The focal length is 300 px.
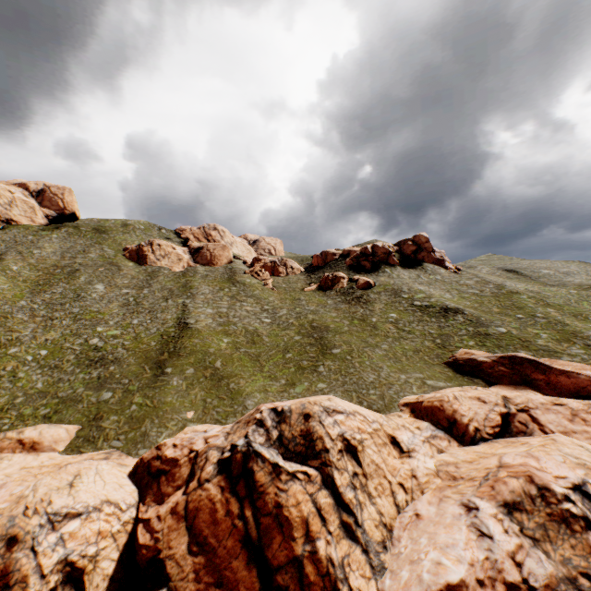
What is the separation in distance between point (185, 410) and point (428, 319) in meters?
36.1

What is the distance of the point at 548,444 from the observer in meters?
18.4

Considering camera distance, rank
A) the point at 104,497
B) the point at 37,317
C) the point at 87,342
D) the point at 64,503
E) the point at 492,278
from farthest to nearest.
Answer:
the point at 492,278
the point at 37,317
the point at 87,342
the point at 104,497
the point at 64,503

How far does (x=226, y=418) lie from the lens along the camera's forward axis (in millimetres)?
28547

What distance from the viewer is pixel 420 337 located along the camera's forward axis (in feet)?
137

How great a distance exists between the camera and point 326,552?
14.8m

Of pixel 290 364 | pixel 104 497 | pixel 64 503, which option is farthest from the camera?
pixel 290 364

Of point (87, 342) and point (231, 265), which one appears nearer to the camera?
point (87, 342)

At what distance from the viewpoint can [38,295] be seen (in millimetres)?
49719

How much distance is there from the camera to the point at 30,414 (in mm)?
30000

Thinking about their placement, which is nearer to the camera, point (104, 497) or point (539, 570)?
point (539, 570)

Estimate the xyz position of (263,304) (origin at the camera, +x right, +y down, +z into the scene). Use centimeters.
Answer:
(-591, 163, 5481)

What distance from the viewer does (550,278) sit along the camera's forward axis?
226 ft

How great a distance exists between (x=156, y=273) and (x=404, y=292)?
51.0 metres

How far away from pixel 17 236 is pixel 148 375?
60.8m

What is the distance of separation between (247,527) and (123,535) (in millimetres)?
7692

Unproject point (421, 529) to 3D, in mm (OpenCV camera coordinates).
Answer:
(7012, 13022, 16438)

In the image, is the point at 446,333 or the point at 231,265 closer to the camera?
the point at 446,333

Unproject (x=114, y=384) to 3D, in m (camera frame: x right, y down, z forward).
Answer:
(-20.69, 10.16, 33.69)

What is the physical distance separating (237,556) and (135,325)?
3850 centimetres

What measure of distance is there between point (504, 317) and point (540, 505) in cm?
3620

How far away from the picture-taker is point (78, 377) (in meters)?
35.1

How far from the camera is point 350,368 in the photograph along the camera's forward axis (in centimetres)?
3462
